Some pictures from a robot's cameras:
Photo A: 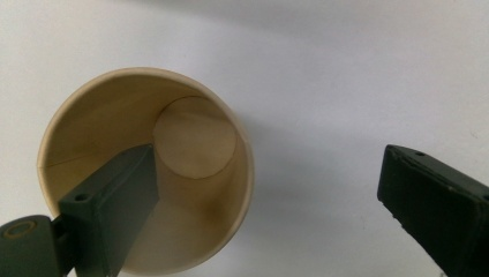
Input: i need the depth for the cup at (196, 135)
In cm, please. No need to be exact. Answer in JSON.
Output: {"estimate_cm": 16}
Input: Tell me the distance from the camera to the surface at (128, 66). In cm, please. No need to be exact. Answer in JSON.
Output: {"estimate_cm": 16}
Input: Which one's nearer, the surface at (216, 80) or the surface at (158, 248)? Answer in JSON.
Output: {"estimate": "surface at (158, 248)"}
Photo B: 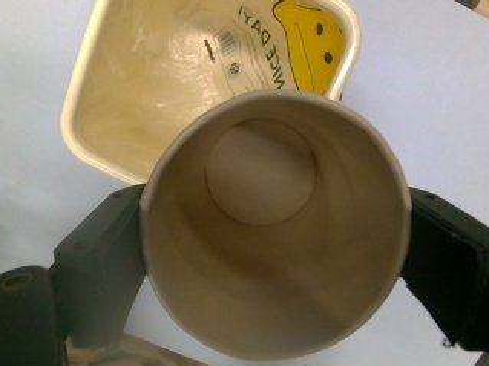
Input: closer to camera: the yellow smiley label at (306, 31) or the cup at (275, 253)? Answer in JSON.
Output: {"estimate": "cup"}
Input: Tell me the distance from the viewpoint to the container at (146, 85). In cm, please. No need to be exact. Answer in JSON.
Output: {"estimate_cm": 32}
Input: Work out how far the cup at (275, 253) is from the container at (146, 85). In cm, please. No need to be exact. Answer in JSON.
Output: {"estimate_cm": 23}
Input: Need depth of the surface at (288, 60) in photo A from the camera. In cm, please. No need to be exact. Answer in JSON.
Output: {"estimate_cm": 16}
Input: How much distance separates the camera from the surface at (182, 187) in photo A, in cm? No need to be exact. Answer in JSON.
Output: {"estimate_cm": 15}
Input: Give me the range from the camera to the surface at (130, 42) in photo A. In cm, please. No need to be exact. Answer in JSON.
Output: {"estimate_cm": 16}
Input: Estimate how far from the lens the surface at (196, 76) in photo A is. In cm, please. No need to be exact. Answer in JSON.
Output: {"estimate_cm": 16}
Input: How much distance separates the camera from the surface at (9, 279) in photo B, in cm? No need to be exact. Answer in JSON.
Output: {"estimate_cm": 6}
